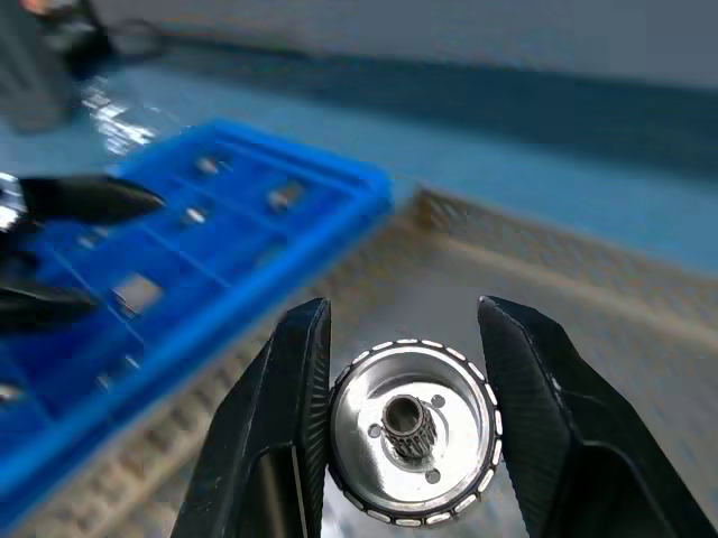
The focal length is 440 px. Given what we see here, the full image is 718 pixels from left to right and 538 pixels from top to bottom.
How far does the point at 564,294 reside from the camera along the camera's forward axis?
0.882ft

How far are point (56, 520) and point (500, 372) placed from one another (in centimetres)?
20.6

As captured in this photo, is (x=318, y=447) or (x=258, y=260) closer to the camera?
(x=318, y=447)

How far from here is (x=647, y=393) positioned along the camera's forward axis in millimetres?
218

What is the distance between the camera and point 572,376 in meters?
0.067

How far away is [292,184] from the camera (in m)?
0.346

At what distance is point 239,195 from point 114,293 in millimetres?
117

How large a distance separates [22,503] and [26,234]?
0.377 feet

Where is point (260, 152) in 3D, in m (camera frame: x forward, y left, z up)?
(0.374, 0.078, 0.098)

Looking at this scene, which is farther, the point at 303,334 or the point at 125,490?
the point at 125,490

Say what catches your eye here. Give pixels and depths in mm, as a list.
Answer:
- metal roller (412, 432): 74 mm

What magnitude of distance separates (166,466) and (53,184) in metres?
0.146

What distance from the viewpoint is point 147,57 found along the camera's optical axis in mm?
815

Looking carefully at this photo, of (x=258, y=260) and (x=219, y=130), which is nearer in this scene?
(x=258, y=260)

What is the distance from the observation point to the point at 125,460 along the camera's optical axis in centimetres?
20.3

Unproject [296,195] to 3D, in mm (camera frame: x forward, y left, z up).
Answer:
(337, 43, 56)

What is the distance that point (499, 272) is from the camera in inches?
11.35

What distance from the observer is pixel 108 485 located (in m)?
0.200
